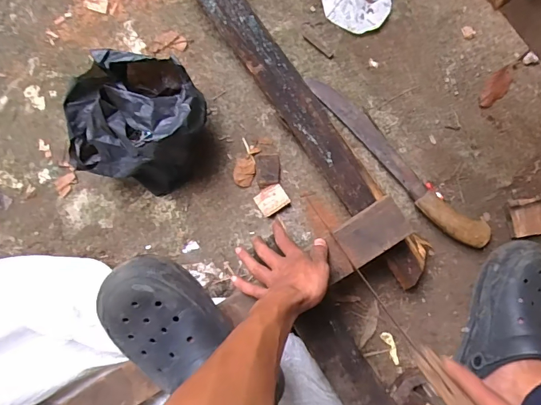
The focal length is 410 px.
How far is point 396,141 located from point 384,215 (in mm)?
149

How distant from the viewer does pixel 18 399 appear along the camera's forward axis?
550 mm

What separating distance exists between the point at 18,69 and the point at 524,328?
2.771 ft

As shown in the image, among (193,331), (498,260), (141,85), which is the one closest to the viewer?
(193,331)

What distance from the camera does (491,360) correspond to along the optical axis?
1.714ft

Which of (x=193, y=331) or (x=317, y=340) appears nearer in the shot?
(x=193, y=331)

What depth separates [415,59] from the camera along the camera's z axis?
624mm

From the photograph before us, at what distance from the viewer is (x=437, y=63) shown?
620mm

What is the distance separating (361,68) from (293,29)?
12.4 centimetres

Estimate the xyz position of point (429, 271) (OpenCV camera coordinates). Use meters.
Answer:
(0.243, 0.105, 0.618)

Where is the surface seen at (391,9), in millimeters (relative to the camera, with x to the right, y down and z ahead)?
(187, -299, 626)

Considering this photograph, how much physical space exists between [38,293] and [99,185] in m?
0.180

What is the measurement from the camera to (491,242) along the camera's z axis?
0.600 meters

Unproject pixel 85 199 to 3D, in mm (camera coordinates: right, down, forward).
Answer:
(-292, -4, 668)

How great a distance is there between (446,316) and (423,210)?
0.168 meters

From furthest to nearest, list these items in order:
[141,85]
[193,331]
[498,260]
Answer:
[141,85] → [498,260] → [193,331]

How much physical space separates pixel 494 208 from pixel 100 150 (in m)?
0.576

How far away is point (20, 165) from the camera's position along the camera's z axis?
685 mm

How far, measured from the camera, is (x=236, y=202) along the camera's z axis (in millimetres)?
643

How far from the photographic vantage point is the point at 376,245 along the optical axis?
53.2 centimetres

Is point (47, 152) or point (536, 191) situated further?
point (47, 152)

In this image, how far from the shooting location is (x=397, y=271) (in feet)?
1.905

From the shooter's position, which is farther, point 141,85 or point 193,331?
point 141,85
